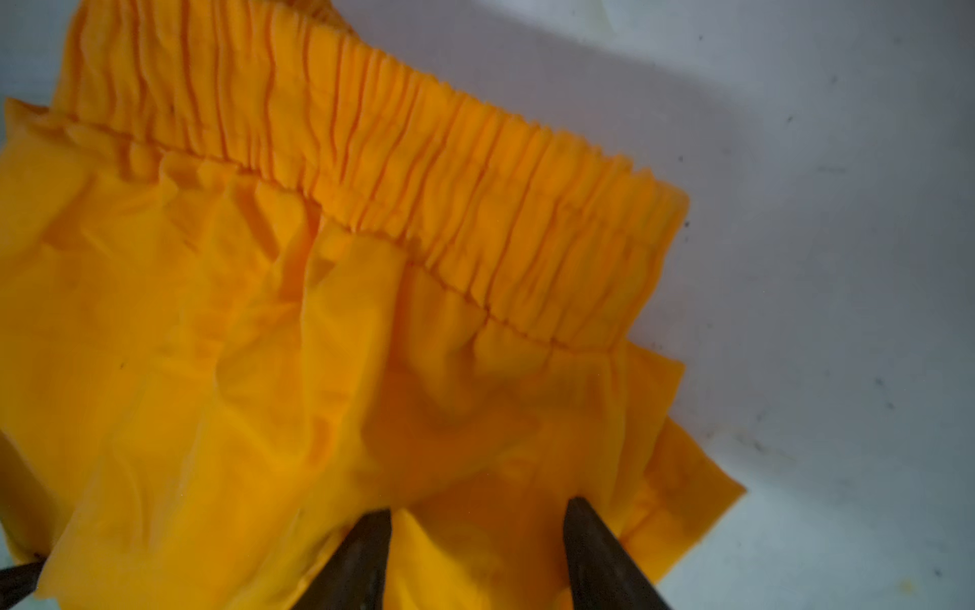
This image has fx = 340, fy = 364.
- The orange waistband near (252, 83): how far above or below the gripper axis, as the wrist camera sees it? Measure in cm. A rough figure will do.
= up by 10
- Relative to the gripper, how far over to the left or right is the orange waistband near (252, 83)? Measure in cm. A rough figure will do.
= left by 6
- how far till the fingertips are even with the orange waistband near (252, 83)
Measure in cm. A rough figure will do.
= 5
